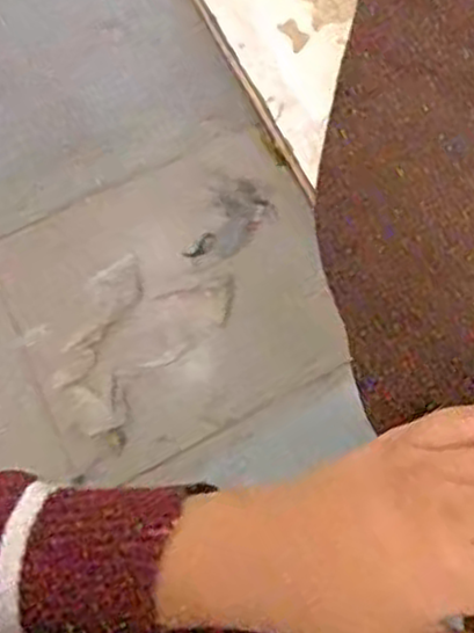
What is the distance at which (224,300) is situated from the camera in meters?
1.135

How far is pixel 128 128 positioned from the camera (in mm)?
1113

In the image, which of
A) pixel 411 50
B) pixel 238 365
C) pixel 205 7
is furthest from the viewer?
pixel 238 365

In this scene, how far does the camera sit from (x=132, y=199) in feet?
3.812

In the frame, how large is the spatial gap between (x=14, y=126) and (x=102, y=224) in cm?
17.2

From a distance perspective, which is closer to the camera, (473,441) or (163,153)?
(473,441)

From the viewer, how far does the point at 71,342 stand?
1.140 metres

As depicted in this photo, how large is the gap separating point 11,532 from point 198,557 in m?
0.073

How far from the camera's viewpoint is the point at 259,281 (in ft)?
3.716

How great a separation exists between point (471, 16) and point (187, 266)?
0.826 m

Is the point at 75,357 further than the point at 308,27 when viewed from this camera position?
Yes

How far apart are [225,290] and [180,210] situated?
0.126 m

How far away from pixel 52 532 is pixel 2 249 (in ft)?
2.899

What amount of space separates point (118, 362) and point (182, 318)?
9.6 cm

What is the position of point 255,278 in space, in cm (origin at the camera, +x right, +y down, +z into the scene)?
(2.6, -5.2, 113.4)

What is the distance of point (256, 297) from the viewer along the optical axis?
1132 millimetres

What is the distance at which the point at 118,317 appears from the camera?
1.142m

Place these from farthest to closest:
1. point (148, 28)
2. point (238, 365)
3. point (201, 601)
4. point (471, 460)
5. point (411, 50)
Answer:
1. point (238, 365)
2. point (148, 28)
3. point (411, 50)
4. point (201, 601)
5. point (471, 460)

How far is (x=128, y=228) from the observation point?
1155 mm

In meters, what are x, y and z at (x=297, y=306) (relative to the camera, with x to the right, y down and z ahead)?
(0.080, -0.015, 1.123)

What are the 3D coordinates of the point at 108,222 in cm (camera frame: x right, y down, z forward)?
(-17.0, -12.9, 116.1)

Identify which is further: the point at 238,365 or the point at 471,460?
the point at 238,365

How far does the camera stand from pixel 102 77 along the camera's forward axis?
103.8cm
